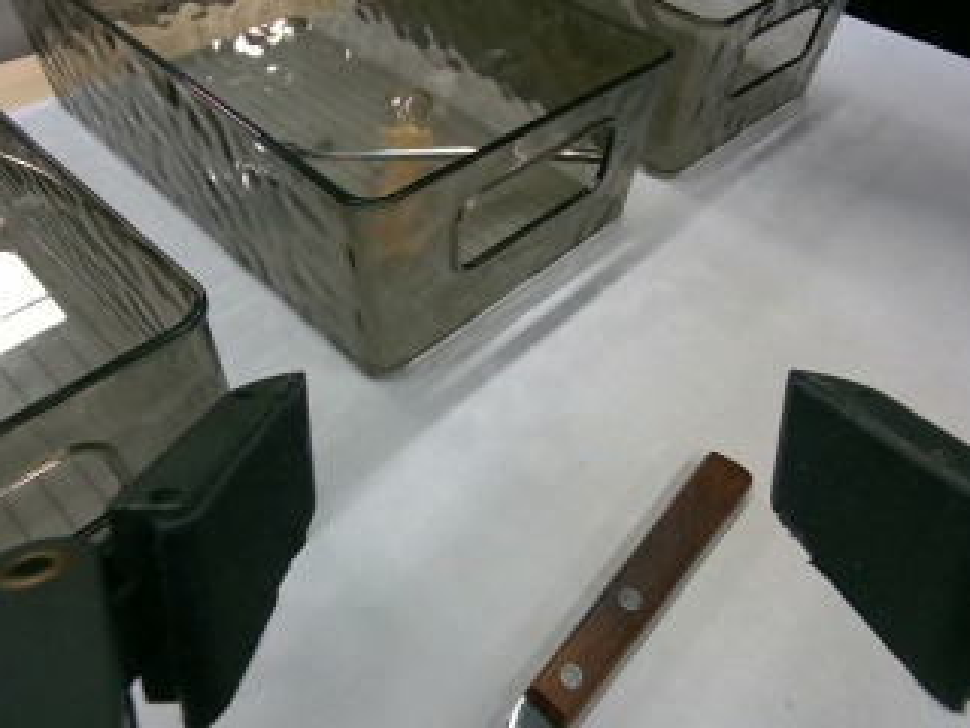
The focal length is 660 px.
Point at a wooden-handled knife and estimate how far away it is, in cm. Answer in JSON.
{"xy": [641, 583], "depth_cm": 18.1}
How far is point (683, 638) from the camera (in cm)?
18.2
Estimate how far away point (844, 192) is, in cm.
33.0
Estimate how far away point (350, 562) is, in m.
0.19
